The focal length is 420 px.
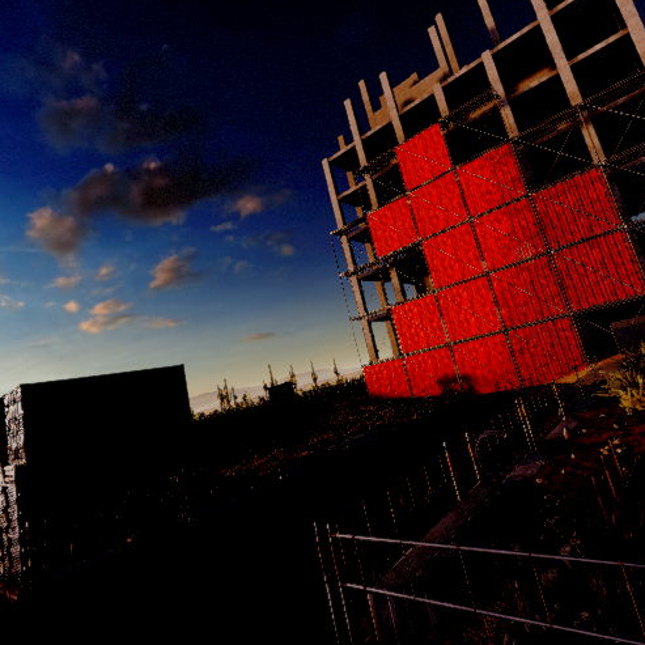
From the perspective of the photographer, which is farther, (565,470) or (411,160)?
(411,160)

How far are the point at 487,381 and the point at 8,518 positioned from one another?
1034 inches

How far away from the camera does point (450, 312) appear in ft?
98.9

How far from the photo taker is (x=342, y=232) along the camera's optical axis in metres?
37.5

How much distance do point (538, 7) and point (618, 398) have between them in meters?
27.0

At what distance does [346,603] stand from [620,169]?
30.0 meters

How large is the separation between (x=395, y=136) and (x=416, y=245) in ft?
40.6

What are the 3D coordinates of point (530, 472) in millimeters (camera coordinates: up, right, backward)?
(-3394, 4758, -9732)

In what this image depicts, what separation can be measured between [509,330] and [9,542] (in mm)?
28109

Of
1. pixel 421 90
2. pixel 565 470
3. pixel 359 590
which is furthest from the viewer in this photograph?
pixel 421 90

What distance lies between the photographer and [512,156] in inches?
1144

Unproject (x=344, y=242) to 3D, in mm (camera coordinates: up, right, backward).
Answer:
(7495, 2130, -38384)

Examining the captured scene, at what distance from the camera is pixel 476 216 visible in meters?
28.6

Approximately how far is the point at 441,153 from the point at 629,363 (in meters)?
19.8

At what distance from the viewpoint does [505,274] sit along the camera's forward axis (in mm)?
27600

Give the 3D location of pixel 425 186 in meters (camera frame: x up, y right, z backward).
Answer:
(10.34, 7.85, -30.96)

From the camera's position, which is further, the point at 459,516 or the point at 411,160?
the point at 411,160

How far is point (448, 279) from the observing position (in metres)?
30.2

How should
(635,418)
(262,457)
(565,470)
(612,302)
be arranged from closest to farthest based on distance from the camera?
(565,470) < (635,418) < (262,457) < (612,302)

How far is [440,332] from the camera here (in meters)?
30.7

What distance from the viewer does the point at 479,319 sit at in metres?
28.8

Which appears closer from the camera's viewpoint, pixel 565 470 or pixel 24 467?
pixel 565 470

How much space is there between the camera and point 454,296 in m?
29.9
